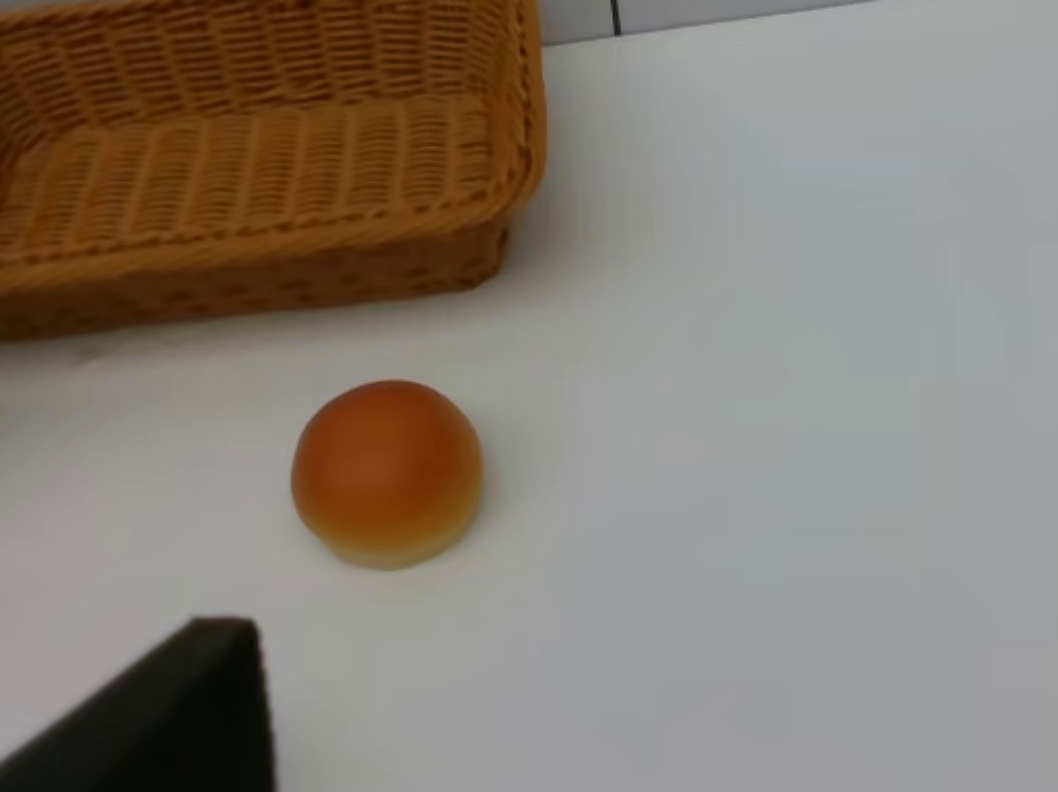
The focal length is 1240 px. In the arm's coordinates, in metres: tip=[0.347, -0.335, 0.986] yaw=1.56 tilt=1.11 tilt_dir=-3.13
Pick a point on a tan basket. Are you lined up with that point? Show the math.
Tan basket: pixel (244, 273)
Spot straight below the gripper: below the image
Offset right in the image ~ -0.181 m
Offset up in the image ~ 0.303 m
Image right, in the arm's axes = (cos(yaw), sin(yaw)) = (cos(1.56), sin(1.56)) = (0.011, 1.000)
Image up, in the arm's axes = (-sin(yaw), cos(yaw)) = (-1.000, 0.011)
Move = offset right * image right + offset up * image up = -0.181 * (0.011, 1.000) + 0.303 * (-1.000, 0.011) = (-0.305, -0.178) m
Target = tip + move = (0.347, -0.335) + (-0.305, -0.178) = (0.042, -0.513) m
Length of the move = sqrt((-0.305)**2 + (-0.178)**2) = 0.353 m
Lined up (within 0.02 m)? 0.353 >= 0.02, so no
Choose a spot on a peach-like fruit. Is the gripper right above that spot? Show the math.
Peach-like fruit: pixel (388, 471)
Spot straight below the gripper: below the image
Offset right in the image ~ -0.105 m
Offset up in the image ~ 0.192 m
Image right, in the arm's axes = (cos(yaw), sin(yaw)) = (cos(1.56), sin(1.56)) = (0.011, 1.000)
Image up, in the arm's axes = (-sin(yaw), cos(yaw)) = (-1.000, 0.011)
Move = offset right * image right + offset up * image up = -0.105 * (0.011, 1.000) + 0.192 * (-1.000, 0.011) = (-0.193, -0.103) m
Target = tip + move = (0.347, -0.335) + (-0.193, -0.103) = (0.154, -0.438) m
Length of the move = sqrt((-0.193)**2 + (-0.103)**2) = 0.219 m
Lined up (within 0.02 m)? 0.219 >= 0.02, so no
